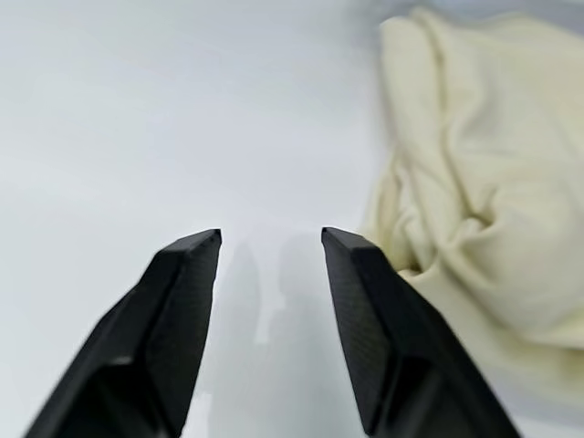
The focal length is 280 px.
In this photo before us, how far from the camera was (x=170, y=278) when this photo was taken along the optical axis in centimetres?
6.4

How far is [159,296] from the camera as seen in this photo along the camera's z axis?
0.061m

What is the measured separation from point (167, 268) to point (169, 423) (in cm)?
3.5

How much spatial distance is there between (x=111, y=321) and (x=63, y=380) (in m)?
0.015

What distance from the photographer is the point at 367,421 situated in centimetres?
6.6

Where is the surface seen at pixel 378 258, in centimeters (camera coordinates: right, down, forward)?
(2.2, 0.7, 7.0)

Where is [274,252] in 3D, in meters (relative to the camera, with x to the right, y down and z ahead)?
(-0.008, 0.010, 0.131)

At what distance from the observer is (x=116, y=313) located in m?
0.059

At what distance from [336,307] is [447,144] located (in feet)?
0.350

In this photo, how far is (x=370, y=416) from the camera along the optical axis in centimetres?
6.4

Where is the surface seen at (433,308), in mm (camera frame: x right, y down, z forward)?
(32, 17, 62)

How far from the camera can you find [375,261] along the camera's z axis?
0.069 meters

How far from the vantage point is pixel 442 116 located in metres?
0.150

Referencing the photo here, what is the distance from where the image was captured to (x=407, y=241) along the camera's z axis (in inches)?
4.51

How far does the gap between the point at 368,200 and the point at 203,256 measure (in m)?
0.086

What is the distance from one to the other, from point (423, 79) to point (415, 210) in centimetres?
9.2

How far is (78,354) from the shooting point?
2.35 inches
